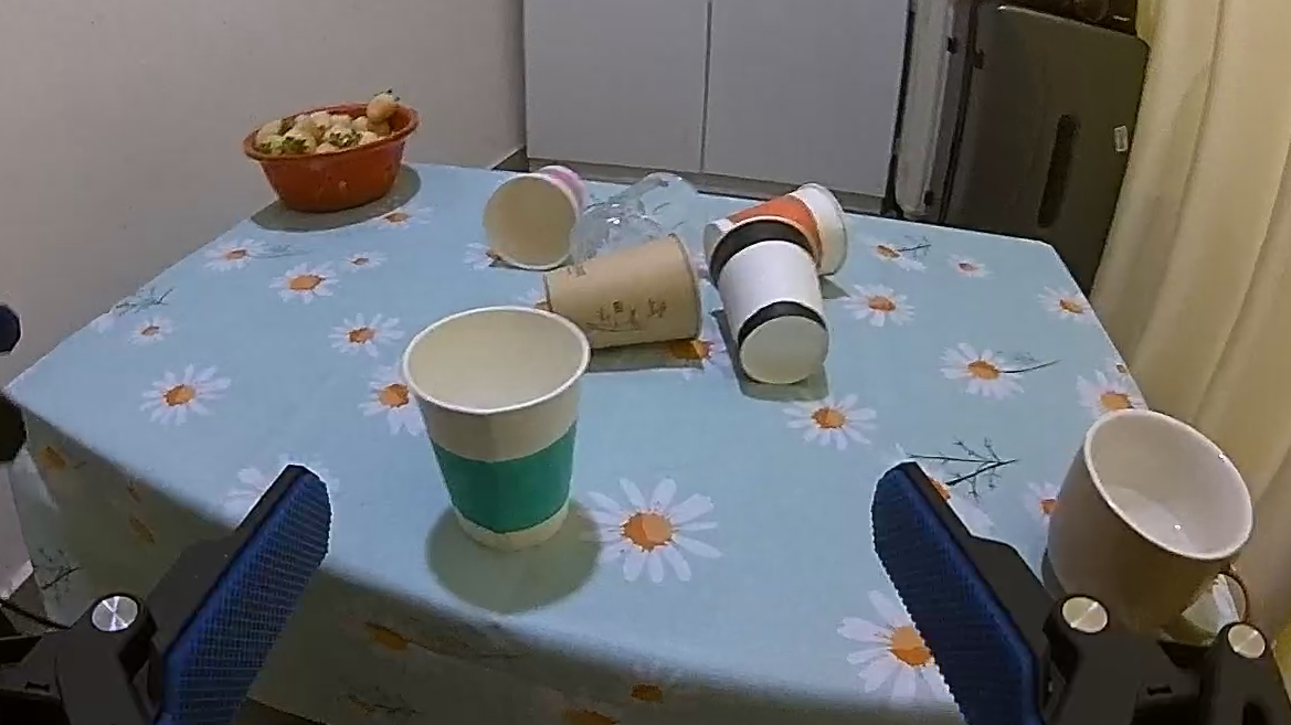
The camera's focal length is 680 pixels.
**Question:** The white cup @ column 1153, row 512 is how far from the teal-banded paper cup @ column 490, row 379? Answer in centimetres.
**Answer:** 34.7 cm

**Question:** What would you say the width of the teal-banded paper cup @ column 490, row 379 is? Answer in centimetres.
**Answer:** 6.0 cm

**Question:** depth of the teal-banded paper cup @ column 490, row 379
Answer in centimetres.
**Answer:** 29.6 cm

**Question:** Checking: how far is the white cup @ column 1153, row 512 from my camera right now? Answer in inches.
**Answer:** 9.8 in

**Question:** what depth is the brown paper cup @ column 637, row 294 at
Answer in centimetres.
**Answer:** 40.0 cm

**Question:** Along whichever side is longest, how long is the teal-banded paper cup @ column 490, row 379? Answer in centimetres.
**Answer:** 10.3 cm

